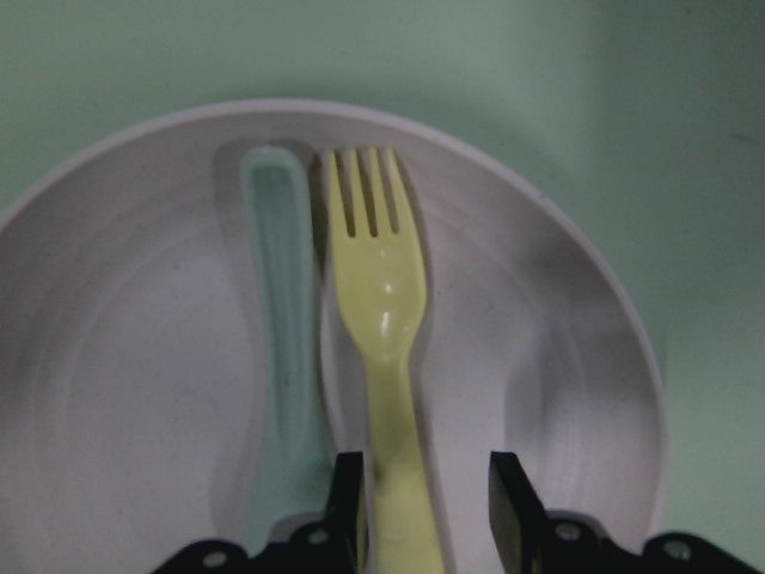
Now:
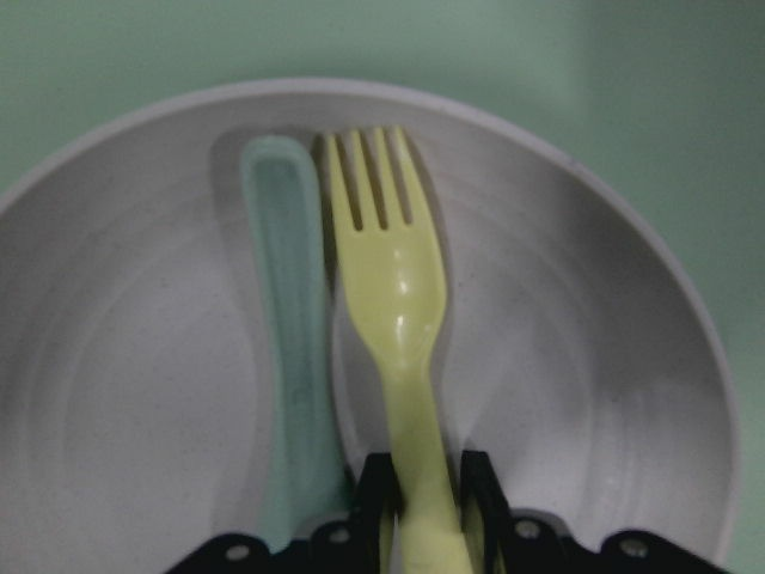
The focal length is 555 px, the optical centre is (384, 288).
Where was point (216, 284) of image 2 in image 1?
[216, 272]
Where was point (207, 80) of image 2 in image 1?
[217, 96]
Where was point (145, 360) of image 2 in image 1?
[150, 336]
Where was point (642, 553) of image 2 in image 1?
on the gripper
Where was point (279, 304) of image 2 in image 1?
[270, 292]
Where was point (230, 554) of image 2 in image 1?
on the gripper
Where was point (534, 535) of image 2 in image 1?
on the gripper
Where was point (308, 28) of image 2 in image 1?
[307, 55]
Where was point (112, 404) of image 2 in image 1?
[119, 374]
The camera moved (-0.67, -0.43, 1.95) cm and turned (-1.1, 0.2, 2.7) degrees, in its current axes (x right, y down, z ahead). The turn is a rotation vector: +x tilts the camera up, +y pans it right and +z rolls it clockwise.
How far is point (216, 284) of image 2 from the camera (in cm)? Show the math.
Same point in image 1: (216, 272)
Lens distortion: small
With the camera's turn undone = (216, 272) rotated by (1.1, -0.2, -2.7) degrees = (213, 269)
Parallax in y = 269 - 284 = -15 px
Pixels from centre = 269 - 288 = -19 px
Depth = (focal length × move down - pixels from centre × move ahead) / parallax = (555 × (-0.43) - (-19) × 1.95) / (-15) = (-238.65 - (-37.05)) / (-15) = -201.6 / (-15) = 13.4 cm
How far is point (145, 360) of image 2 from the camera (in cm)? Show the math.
Same point in image 1: (150, 336)
Lens distortion: small
With the camera's turn undone = (150, 336) rotated by (1.1, -0.2, -2.7) degrees = (150, 336)
Parallax in y = 336 - 360 = -24 px
Pixels from centre = 336 - 288 = 48 px
Depth = (focal length × move down - pixels from centre × move ahead) / parallax = (555 × (-0.43) - 48 × 1.95) / (-24) = (-238.65 - 93.6) / (-24) = -332.25 / (-24) = 13.8 cm
